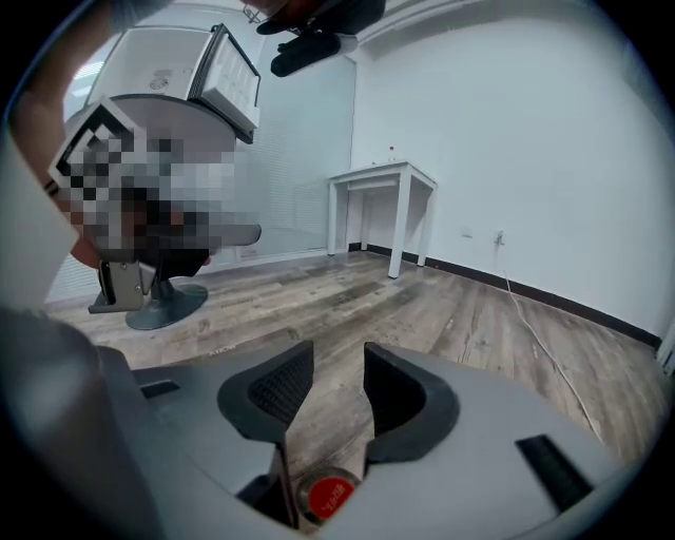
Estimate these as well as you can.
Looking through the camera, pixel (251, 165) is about 970 mm away.
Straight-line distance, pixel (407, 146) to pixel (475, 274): 1339 mm.
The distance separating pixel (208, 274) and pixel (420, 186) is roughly 1701 mm.
